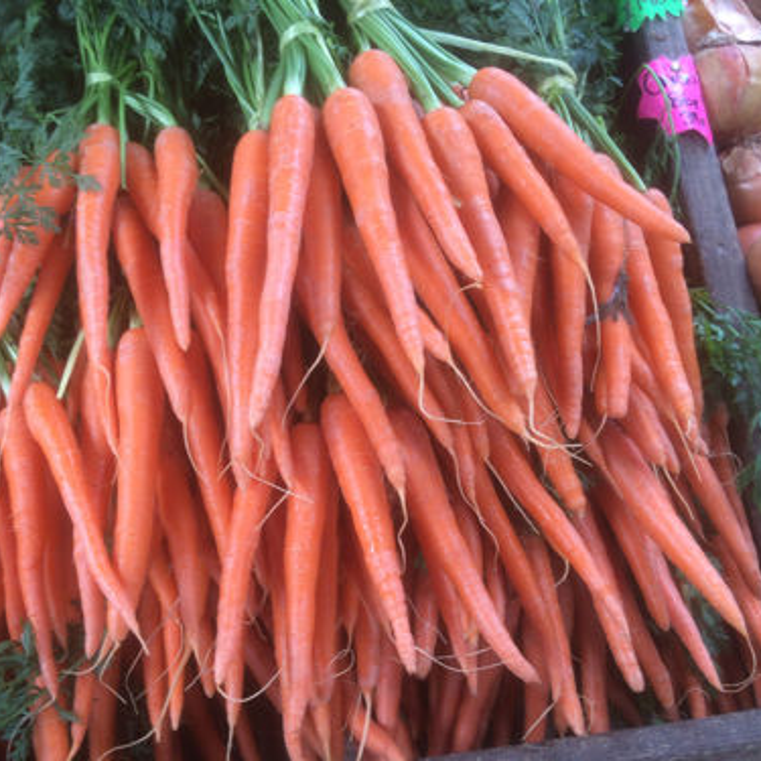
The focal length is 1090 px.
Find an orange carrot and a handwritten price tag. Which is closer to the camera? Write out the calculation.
Orange carrot: pixel (281, 236), depth: about 55.2 cm
Handwritten price tag: pixel (672, 96), depth: about 74.5 cm
Depths: 55.2 < 74.5
Answer: orange carrot
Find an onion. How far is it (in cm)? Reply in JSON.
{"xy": [741, 88], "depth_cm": 82.5}
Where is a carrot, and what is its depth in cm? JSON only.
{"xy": [246, 285], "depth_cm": 56.7}
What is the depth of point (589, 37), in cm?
74.1
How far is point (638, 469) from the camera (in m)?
0.609
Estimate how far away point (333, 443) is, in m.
0.577
